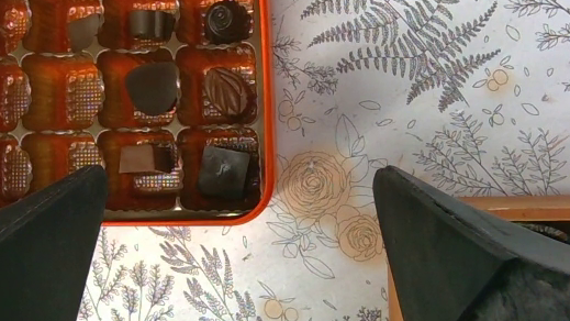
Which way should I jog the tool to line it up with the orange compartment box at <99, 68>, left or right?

Left

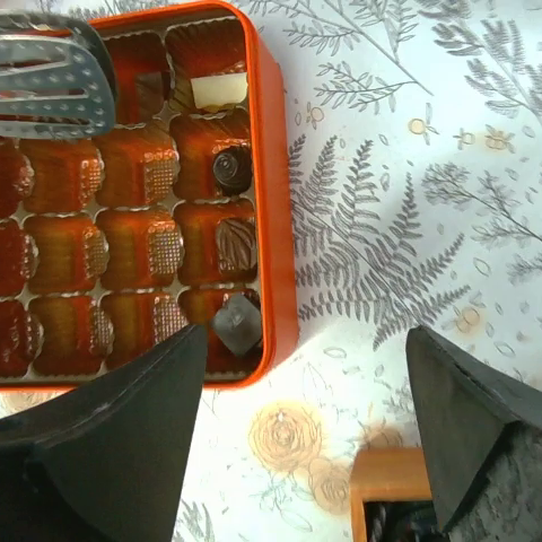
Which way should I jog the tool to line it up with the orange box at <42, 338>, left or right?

Left

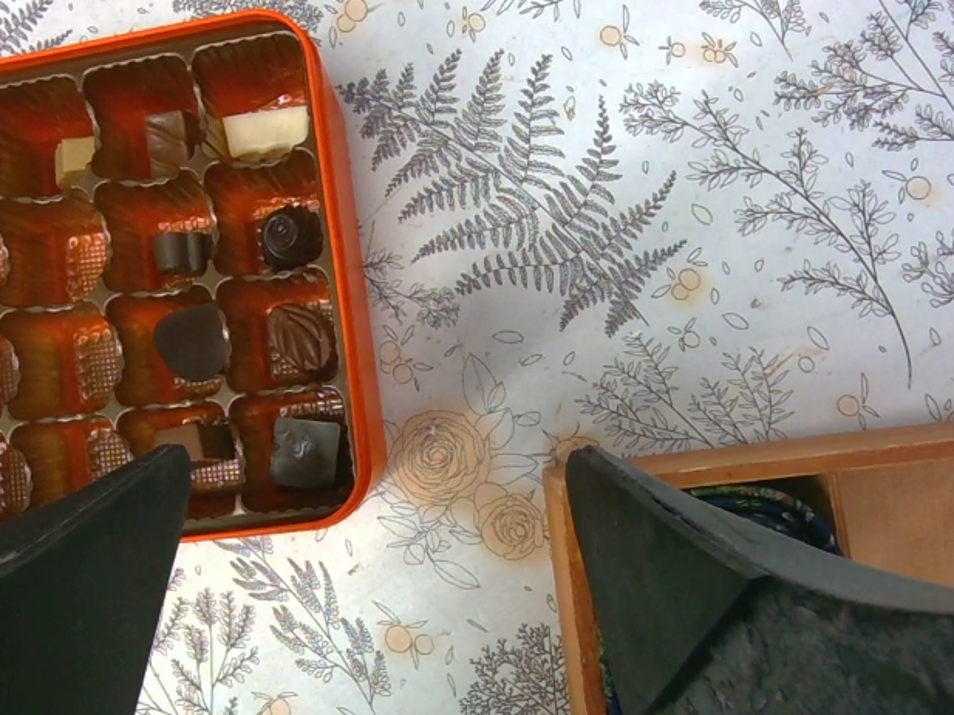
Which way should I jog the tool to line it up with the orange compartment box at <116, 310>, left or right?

Left

